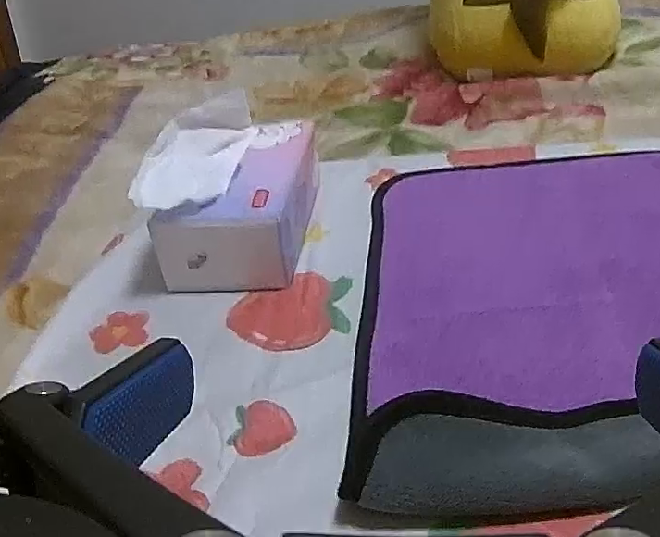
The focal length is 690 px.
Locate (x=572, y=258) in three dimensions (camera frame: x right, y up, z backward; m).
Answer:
(0.154, 0.004, -0.422)

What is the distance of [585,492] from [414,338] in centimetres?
14.1

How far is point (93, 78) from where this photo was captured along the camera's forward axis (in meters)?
0.906

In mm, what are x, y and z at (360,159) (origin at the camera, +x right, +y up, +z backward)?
(29, 103, -650)

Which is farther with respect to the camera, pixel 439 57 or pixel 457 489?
pixel 439 57

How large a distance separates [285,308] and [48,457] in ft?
1.165

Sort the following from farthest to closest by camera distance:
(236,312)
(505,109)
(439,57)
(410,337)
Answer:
(439,57)
(505,109)
(236,312)
(410,337)

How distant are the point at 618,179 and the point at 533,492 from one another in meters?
0.306

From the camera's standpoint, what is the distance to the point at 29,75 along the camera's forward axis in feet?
3.051

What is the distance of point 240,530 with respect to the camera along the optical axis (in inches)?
11.73

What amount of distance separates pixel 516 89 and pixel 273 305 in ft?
1.365

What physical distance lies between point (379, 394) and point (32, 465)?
0.276 m

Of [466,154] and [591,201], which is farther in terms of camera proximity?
[466,154]

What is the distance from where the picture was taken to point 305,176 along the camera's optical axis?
0.505 meters

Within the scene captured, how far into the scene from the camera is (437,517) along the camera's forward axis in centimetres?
28.8

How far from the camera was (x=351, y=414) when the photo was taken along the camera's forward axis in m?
0.351

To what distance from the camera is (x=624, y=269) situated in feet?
1.323

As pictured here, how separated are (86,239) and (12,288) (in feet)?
0.272

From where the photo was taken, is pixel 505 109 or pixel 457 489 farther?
pixel 505 109

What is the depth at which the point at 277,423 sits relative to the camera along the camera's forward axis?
13.87 inches

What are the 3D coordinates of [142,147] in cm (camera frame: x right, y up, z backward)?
(-20.6, 12.6, -72.4)

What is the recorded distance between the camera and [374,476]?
0.278 meters

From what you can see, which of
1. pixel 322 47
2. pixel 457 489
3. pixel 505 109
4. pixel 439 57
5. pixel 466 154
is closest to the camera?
pixel 457 489
